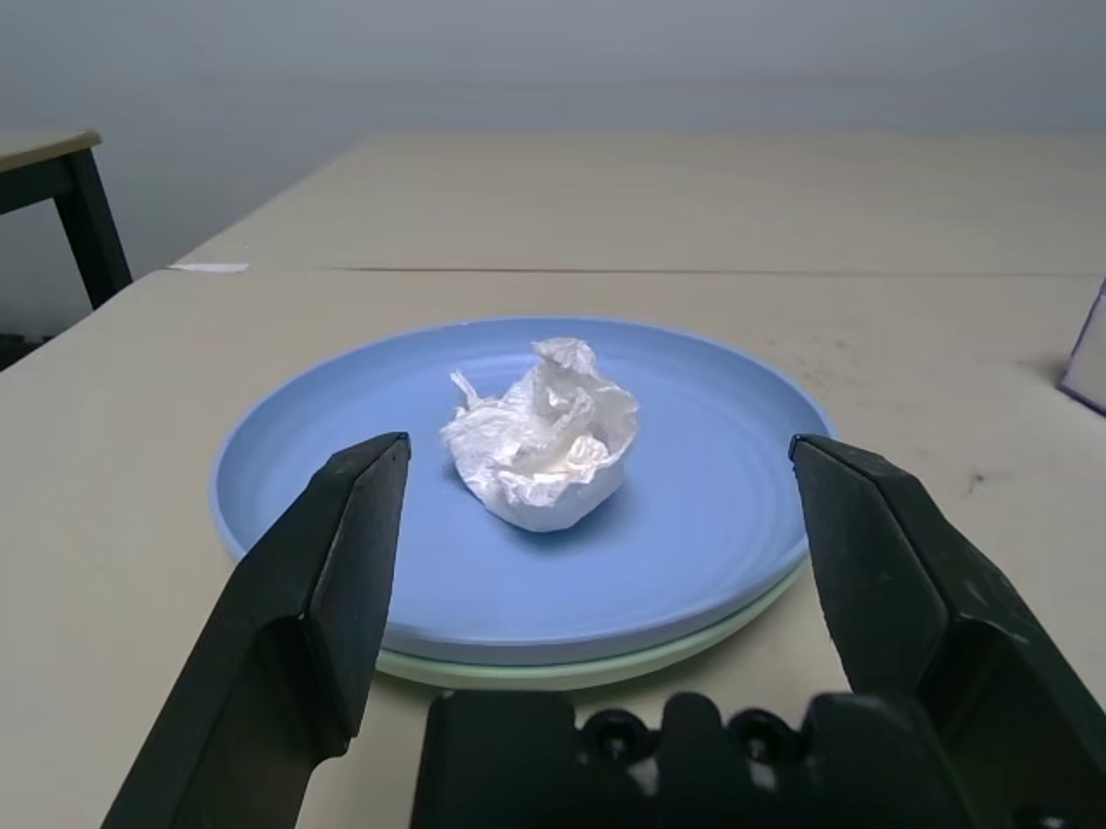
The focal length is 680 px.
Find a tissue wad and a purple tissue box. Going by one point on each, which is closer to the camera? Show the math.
Tissue wad: pixel (540, 449), depth ≈ 20.4 cm
Purple tissue box: pixel (1084, 379), depth ≈ 30.6 cm
Depths: 20.4 < 30.6
Closer: tissue wad
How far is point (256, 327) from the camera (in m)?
0.389
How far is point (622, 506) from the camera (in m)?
0.223
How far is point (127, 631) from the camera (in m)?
0.192
